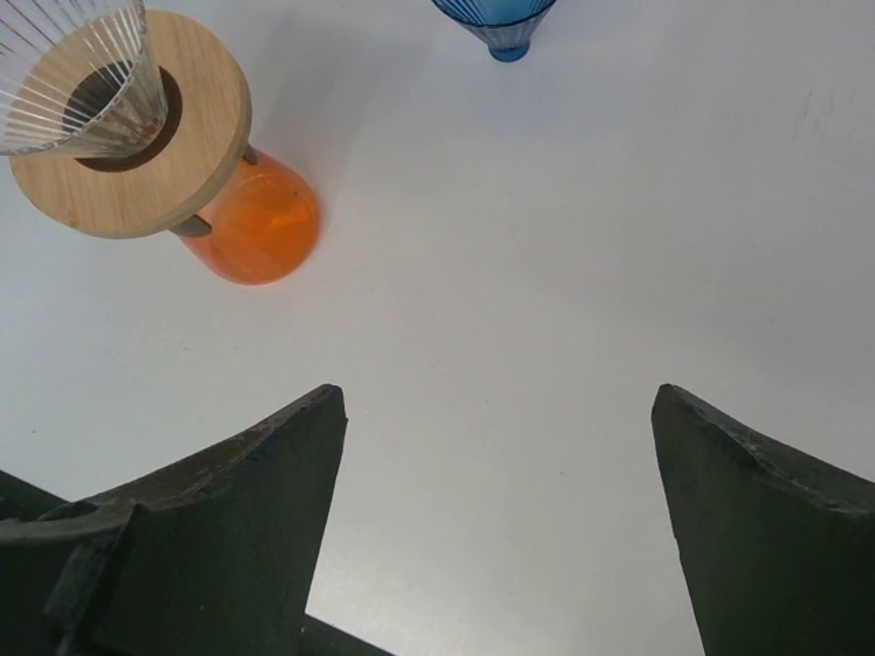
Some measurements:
Along the gripper's pointing direction, how far is the fingertip plane from the orange carafe (cm)? Digits only. 20.8
quick check: the orange carafe left or right of the tool tip left
